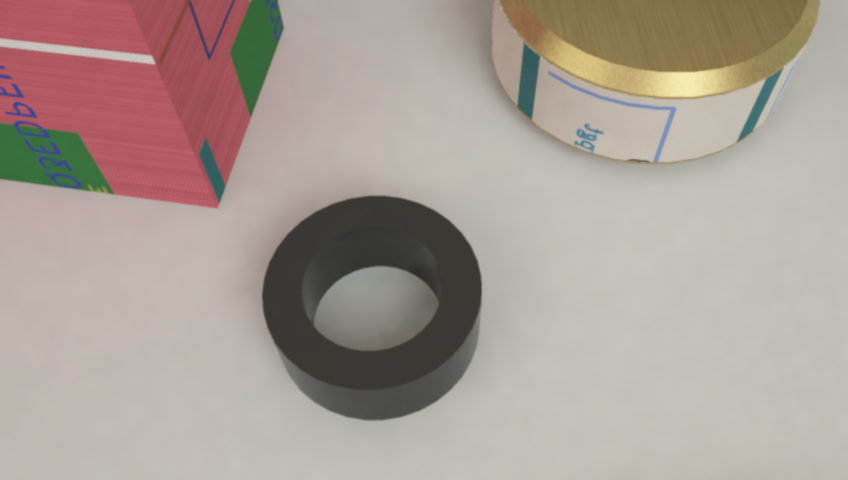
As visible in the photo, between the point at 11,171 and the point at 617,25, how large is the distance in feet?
0.542

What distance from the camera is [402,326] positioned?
20.3 centimetres

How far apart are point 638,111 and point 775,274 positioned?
0.054m

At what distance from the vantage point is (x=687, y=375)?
194mm

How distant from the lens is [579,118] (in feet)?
0.704

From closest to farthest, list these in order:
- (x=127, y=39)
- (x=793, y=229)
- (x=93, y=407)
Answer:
(x=127, y=39) < (x=93, y=407) < (x=793, y=229)

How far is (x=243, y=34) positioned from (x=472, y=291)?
97mm

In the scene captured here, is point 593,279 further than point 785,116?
No

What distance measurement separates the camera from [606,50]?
0.662ft

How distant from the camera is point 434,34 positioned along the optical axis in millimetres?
255

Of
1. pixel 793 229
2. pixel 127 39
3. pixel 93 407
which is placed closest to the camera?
pixel 127 39

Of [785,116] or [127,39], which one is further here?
[785,116]

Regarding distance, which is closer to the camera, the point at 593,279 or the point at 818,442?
the point at 818,442

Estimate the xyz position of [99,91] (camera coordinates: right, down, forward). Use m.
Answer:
(-0.073, -0.034, 0.187)

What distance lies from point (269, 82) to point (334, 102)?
0.071 ft

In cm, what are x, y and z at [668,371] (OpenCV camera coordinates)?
(5.8, 3.1, 19.5)

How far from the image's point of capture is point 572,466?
0.602 feet

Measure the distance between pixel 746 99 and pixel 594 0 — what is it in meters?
0.045

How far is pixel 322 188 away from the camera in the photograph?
0.739ft

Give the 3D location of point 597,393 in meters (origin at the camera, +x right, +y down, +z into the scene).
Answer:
(0.040, 0.036, 0.192)

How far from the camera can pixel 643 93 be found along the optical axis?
19.9cm

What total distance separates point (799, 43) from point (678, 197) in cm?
4.8

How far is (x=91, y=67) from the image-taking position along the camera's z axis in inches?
7.08
